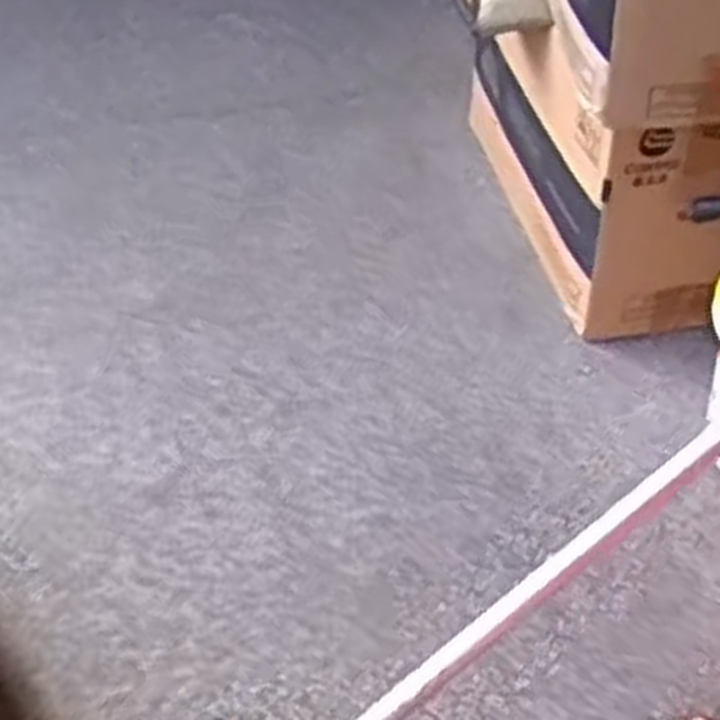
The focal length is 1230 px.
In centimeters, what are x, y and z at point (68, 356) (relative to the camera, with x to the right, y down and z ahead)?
(-25.8, -0.4, 110.8)

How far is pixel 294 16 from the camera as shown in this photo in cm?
155.7

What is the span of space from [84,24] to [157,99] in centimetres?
19.5

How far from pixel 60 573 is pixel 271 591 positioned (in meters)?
0.160

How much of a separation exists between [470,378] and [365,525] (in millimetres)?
201

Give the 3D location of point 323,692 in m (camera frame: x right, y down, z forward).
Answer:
(-0.025, 0.230, 0.865)

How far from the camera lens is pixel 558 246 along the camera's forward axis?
114.3 cm

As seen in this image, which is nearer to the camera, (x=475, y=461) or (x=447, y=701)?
(x=447, y=701)

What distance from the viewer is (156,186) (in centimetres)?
129.1

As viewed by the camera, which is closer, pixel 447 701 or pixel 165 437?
pixel 447 701

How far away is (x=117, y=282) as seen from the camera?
117.7cm

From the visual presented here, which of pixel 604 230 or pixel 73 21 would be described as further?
pixel 73 21

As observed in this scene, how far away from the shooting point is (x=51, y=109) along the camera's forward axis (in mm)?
1400

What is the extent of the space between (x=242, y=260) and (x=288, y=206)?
9.2cm

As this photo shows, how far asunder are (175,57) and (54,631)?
81.7cm

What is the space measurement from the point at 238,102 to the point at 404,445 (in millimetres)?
546

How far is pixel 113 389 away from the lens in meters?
1.076

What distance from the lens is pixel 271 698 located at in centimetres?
86.3

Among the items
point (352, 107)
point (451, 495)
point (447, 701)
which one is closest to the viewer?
point (447, 701)

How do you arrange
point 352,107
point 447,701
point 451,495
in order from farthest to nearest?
1. point 352,107
2. point 451,495
3. point 447,701

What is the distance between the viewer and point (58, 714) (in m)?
0.860

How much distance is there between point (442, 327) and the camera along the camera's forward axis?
1.151 meters

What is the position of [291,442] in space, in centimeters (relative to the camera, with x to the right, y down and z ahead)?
(-5.6, 6.8, 103.3)
